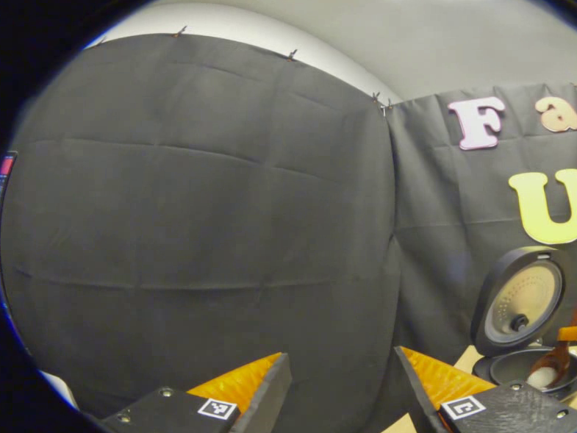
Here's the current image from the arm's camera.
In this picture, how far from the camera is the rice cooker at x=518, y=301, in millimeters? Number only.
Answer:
272
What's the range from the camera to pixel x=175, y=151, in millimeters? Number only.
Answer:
588
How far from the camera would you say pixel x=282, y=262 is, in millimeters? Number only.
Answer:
702
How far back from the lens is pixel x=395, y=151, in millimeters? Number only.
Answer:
1112
